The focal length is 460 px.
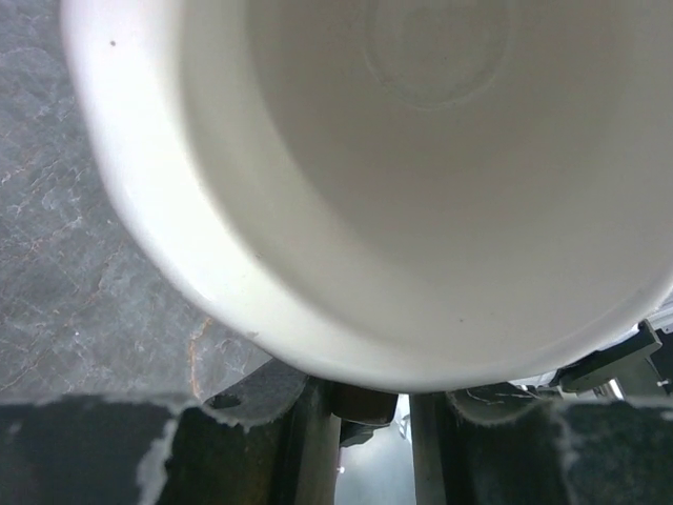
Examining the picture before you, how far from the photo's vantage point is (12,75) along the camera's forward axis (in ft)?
1.56

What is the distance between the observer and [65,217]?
0.45 m

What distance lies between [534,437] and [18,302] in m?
0.43

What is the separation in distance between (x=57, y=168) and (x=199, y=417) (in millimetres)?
508

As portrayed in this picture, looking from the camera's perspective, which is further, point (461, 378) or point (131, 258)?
point (131, 258)

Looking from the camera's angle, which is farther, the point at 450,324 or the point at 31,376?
the point at 31,376

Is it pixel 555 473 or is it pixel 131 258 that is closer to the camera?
pixel 555 473

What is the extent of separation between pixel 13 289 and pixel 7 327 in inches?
1.28

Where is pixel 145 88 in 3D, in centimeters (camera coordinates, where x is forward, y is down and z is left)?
(7.1, -2.5, 2.9)

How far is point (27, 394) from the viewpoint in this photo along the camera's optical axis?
0.35 meters

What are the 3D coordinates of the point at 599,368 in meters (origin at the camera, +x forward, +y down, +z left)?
(0.453, 0.123, -0.278)

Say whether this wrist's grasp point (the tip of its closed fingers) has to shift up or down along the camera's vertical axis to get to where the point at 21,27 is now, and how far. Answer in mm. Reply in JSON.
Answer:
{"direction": "up", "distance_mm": 258}

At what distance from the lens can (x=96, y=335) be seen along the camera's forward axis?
420 millimetres

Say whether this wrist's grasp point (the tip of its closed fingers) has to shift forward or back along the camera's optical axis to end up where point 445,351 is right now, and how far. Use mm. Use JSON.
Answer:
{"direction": "back", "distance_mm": 70}

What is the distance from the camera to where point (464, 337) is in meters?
0.08

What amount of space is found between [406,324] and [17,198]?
444 millimetres

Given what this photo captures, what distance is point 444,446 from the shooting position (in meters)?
0.07

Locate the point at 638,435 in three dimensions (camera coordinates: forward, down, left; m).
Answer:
(0.030, 0.013, -0.022)

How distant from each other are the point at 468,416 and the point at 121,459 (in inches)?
1.72

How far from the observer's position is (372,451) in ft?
2.41

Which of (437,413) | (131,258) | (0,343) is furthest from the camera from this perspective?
(131,258)

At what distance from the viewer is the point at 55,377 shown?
374 millimetres

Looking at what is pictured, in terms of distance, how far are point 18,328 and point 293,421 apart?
385mm

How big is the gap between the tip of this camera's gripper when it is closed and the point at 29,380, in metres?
0.33

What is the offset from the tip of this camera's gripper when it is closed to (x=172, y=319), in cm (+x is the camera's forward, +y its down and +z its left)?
(35.7, 5.3, 18.7)

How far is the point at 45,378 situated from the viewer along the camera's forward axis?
0.37 meters

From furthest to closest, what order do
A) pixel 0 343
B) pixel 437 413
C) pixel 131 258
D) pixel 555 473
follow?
pixel 131 258
pixel 0 343
pixel 437 413
pixel 555 473
